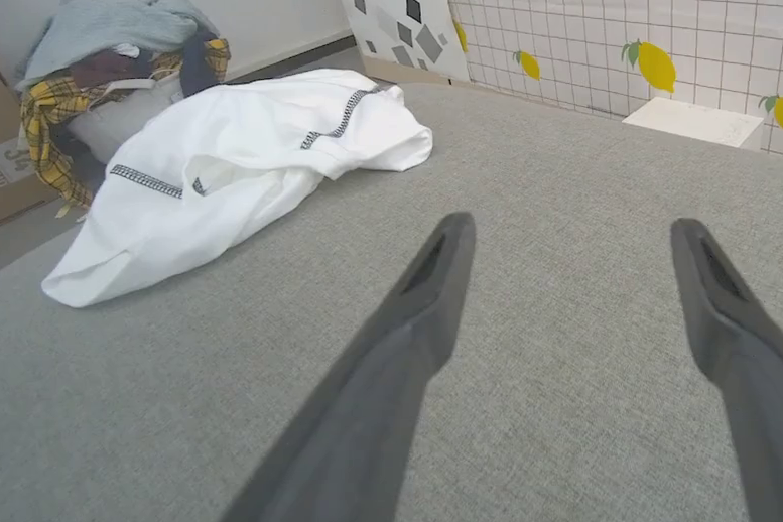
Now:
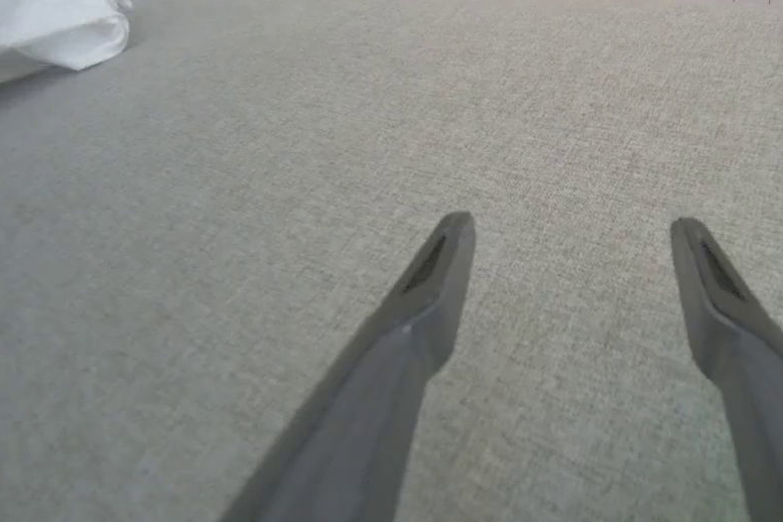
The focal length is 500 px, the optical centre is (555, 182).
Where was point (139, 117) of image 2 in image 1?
[457, 194]
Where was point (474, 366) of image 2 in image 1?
hidden
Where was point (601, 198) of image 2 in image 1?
out of view
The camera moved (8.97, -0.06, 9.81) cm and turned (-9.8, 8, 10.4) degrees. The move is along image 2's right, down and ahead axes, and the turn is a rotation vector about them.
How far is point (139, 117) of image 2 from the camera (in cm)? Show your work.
Match in image 1: (457, 194)
Lens distortion: too large to triangulate
Depth ≈ 25.0 cm
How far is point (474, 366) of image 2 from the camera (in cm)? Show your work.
Match in image 1: hidden, so can't triangulate
Depth ≈ 12.4 cm
